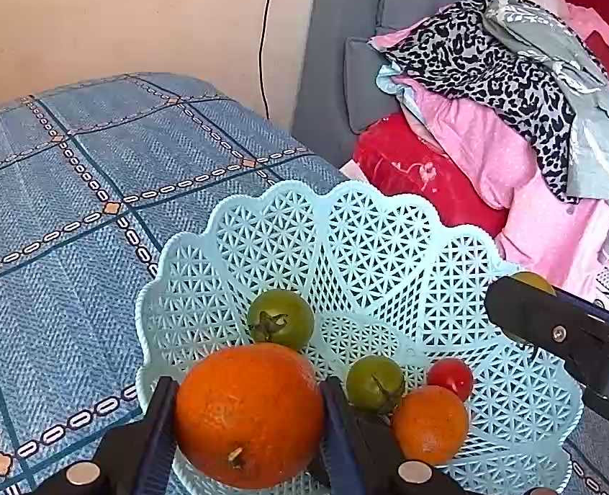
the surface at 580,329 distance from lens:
0.11m.
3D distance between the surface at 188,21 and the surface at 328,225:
1.12m.
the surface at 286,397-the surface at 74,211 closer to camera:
The surface at 286,397.
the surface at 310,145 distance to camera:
1.64m.
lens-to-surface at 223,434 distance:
0.09m.
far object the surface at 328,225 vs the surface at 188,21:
The surface at 188,21.
